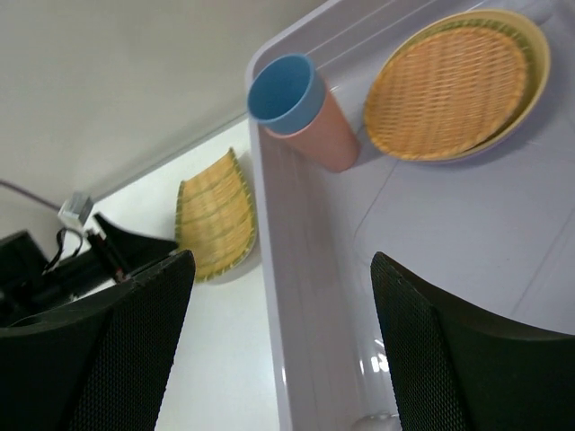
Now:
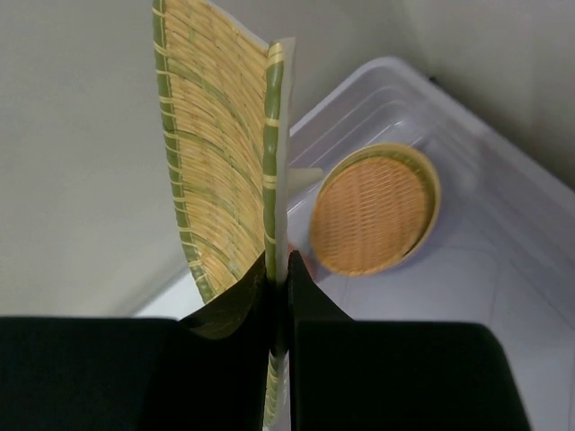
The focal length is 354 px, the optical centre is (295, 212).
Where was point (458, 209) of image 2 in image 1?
[560, 108]
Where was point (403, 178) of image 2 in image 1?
[503, 55]
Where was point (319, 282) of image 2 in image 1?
[360, 165]
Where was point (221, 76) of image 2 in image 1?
out of view
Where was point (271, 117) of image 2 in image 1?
moved
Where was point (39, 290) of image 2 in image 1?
[67, 114]
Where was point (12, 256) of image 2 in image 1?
[38, 64]
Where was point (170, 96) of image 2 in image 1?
out of view
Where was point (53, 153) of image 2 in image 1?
out of view
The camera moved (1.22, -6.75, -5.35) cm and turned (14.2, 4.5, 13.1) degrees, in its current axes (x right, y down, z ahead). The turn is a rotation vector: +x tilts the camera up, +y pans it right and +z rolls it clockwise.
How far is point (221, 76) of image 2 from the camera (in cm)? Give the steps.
Match in image 1: out of view, so can't triangulate
Depth by eye ≈ 15.4 cm
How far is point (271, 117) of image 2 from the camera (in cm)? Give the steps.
Match in image 1: it moved, so can't triangulate
Depth by eye ≈ 9.8 cm
